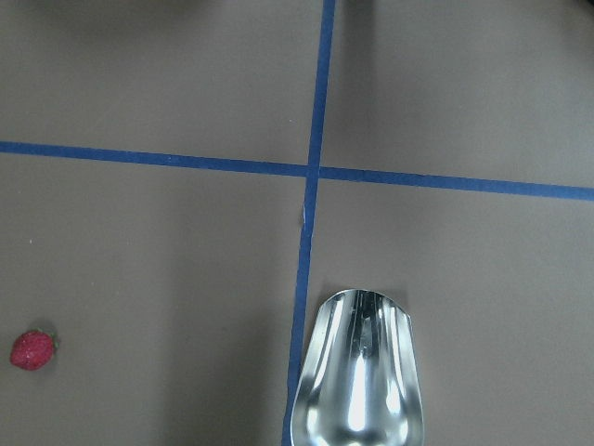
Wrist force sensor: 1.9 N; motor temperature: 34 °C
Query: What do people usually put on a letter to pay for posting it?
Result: A postage stamp
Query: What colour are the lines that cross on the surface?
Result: Blue
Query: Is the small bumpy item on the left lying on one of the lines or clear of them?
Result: It is lying clear of the lines.
Query: The surface at (x=546, y=168) is how far from the metal scoop at (x=357, y=373)?
Result: Best guess: 22.3 cm.
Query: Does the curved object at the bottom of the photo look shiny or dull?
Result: Shiny
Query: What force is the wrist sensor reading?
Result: The wrist force sensor reads 1.9 N.
Query: How far is the surface at (x=546, y=168) from me, looking through this camera?
Result: Its depth is about 34.6 cm.
